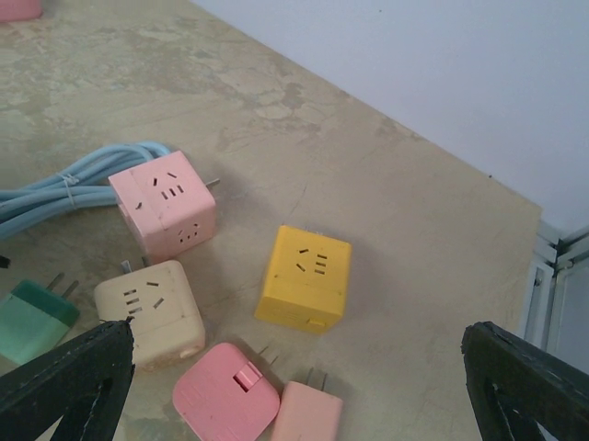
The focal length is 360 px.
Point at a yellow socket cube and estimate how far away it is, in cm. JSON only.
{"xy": [306, 284], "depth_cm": 25.5}
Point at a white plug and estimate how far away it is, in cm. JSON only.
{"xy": [154, 294], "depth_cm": 23.1}
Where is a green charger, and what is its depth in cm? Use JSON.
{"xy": [38, 316], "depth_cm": 23.6}
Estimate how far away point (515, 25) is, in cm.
32.8
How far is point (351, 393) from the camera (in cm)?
28.0
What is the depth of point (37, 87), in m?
0.364
